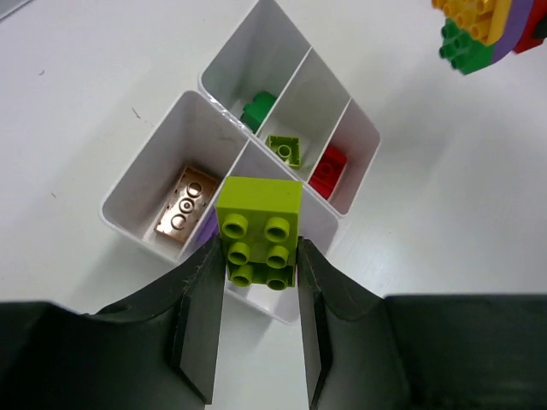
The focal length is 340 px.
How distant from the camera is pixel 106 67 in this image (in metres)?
0.334

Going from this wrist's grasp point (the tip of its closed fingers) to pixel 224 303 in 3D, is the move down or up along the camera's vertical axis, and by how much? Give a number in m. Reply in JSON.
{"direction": "down", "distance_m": 0.071}

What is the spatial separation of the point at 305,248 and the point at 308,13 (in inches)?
15.22

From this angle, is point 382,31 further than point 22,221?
Yes

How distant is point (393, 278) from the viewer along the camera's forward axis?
35.3 centimetres

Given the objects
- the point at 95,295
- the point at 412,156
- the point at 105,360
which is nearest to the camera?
the point at 105,360

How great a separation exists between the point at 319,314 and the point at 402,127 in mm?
377

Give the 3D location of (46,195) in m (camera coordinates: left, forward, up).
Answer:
(0.202, 0.292, 0.009)

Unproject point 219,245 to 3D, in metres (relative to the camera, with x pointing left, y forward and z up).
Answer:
(0.023, 0.135, -0.016)

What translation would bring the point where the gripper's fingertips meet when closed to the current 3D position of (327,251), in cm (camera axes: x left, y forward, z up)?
(-4.8, 12.2, -1.9)

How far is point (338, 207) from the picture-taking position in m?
0.311

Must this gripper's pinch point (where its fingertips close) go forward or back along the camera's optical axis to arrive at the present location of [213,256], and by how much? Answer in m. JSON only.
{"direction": "back", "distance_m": 0.028}

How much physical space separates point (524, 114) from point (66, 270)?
1.929 ft

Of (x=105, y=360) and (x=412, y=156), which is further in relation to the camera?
(x=412, y=156)

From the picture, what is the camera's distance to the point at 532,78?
0.491m

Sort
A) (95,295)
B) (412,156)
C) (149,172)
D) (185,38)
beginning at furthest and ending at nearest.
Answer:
(412,156)
(185,38)
(95,295)
(149,172)

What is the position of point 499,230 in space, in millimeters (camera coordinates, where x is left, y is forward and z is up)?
(-272, 405, -31)

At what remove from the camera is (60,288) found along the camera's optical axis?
0.907ft

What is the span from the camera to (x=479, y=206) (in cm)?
40.6

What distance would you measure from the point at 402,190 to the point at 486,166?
0.440 feet

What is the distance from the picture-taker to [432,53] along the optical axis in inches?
17.82

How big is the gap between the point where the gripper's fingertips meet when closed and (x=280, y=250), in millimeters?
17

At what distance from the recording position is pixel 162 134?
8.02 inches

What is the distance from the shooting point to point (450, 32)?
9.09 inches

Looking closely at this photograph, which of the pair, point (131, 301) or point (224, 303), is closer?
point (131, 301)

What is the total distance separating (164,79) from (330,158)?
19.1cm

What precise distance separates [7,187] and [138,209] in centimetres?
13.8
